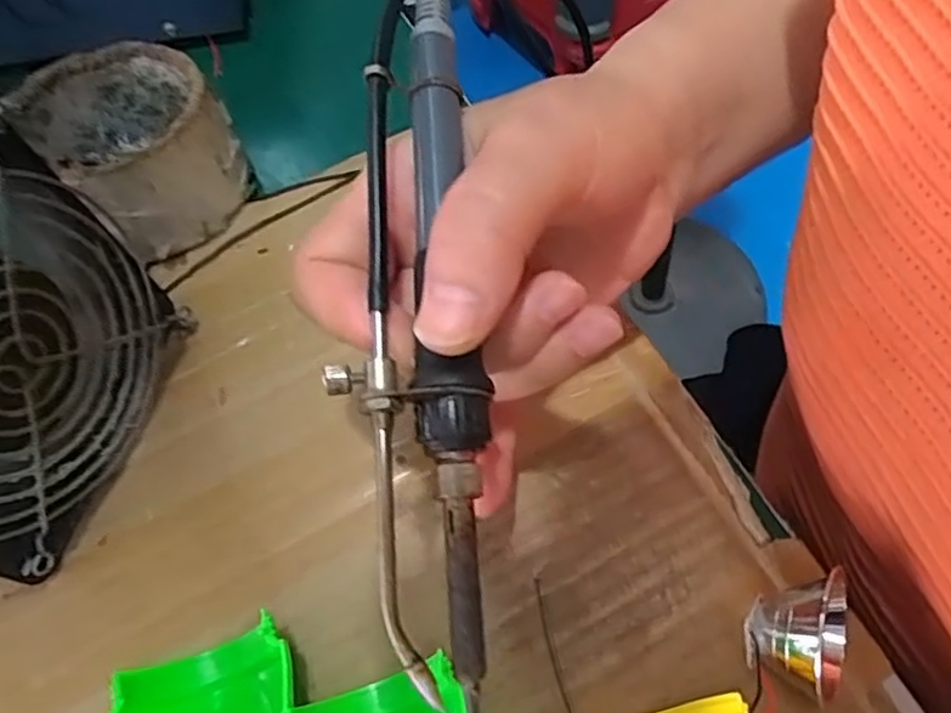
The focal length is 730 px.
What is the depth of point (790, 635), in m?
0.218
